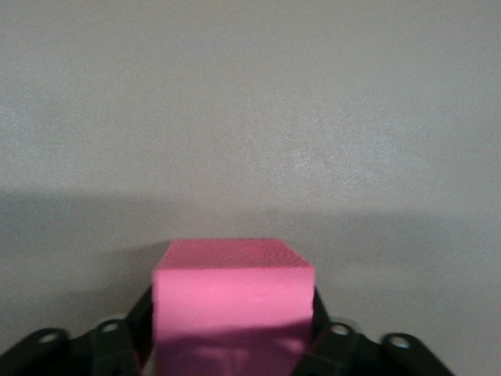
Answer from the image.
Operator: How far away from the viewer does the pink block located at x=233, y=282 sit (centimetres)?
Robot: 11.3
